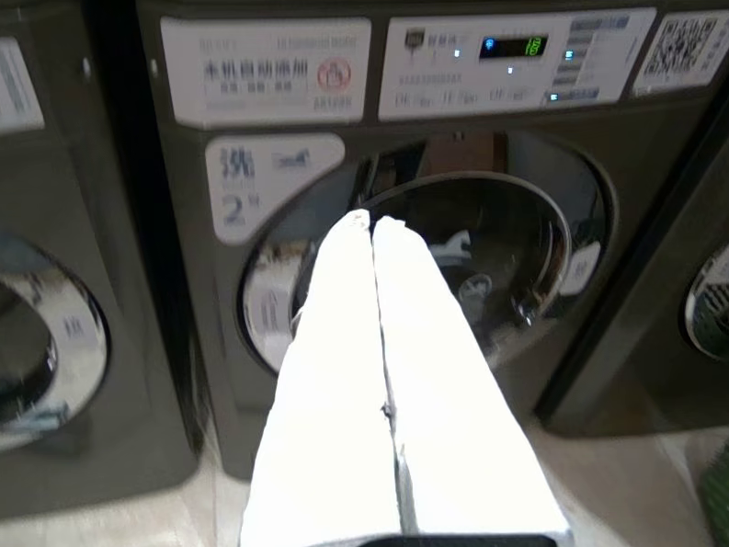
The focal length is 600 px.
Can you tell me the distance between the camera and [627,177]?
817 millimetres

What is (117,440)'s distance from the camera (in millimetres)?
1018

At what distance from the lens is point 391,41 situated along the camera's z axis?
0.57 meters

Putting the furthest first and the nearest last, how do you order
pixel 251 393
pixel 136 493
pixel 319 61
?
pixel 136 493 → pixel 251 393 → pixel 319 61

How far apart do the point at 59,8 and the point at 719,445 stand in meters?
1.52

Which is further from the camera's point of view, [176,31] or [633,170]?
[633,170]

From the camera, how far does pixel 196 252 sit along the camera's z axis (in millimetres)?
742

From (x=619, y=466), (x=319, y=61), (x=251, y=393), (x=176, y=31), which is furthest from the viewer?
(x=619, y=466)

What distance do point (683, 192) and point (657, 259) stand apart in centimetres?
12.5

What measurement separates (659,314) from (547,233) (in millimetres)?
328

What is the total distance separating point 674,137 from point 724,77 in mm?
83

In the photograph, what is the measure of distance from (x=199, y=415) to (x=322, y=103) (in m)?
0.77

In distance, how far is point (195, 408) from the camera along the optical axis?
1.12m

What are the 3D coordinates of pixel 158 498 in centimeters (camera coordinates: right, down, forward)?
(-42.1, 45.9, 118.9)

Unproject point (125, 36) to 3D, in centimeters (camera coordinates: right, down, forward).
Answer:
(-23.9, -23.7, 58.2)

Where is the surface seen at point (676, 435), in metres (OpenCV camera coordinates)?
(0.699, 0.366, 1.410)

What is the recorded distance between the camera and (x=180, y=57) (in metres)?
0.55

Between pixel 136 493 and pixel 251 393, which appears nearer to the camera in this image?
pixel 251 393

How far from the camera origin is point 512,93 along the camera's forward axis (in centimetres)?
65.3

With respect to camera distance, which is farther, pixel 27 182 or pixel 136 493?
pixel 136 493

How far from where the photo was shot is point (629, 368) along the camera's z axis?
117.6cm

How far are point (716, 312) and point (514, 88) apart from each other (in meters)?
0.66

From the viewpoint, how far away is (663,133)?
77.4 centimetres
